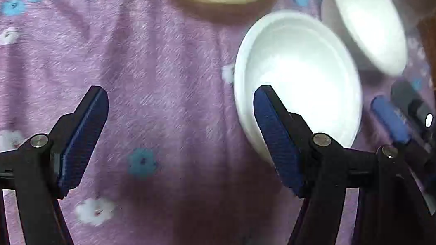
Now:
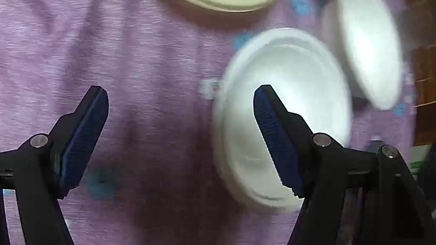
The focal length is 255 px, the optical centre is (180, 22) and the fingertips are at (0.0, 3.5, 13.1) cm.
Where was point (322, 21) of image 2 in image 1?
[321, 8]
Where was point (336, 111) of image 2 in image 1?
[347, 84]
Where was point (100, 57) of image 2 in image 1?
[133, 54]
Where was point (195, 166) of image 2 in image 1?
[225, 140]
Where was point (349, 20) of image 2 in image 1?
[344, 1]
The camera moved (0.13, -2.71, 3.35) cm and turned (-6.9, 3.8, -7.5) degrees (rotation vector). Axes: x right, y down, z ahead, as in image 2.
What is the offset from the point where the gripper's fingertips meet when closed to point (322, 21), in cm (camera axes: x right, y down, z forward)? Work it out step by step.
Match in image 1: (321, 8)
Lens distortion: large, but it has little effect on this depth
With the camera's turn undone = (321, 8) rotated by (6.9, -3.8, 7.5) degrees = (303, -5)
Disparity in y = -5 − 21 = -26 px
Pixels from centre = -5 − 22 = -27 px
Depth = (focal length × move down − pixels from centre × move ahead) / disparity = (255 × (-2.71) − (-27) × 3.35) / (-26) = (-691.05 − (-90.45)) / (-26) = -600.6 / (-26) = 23.1 cm
Right of the camera ≈ 14.5 cm
Down from the camera ≈ 0.0 cm
Offset = (right, down, depth) − fingertips = (14.5, 0.0, 23.1) − (0.0, 3.5, 13.1) = (14.5, -3.5, 10.0) cm
Between the fingers? no
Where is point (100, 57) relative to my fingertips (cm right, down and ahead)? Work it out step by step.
Match in image 1: (133, 54)
Lens distortion: small
With the camera's turn undone = (133, 54) rotated by (6.9, -3.8, 7.5) degrees = (114, 16)
Disparity in y = 16 − 57 = -41 px
Pixels from centre = 16 − 22 = -6 px
Depth = (focal length × move down − pixels from centre × move ahead) / disparity = (255 × (-2.71) − (-6) × 3.35) / (-41) = (-691.05 − (-20.1)) / (-41) = -670.95 / (-41) = 16.4 cm
Right of the camera ≈ -5.4 cm
Down from the camera ≈ 2.3 cm
Offset = (right, down, depth) − fingertips = (-5.4, 2.3, 16.4) − (0.0, 3.5, 13.1) = (-5.4, -1.2, 3.3) cm
Between the fingers? no
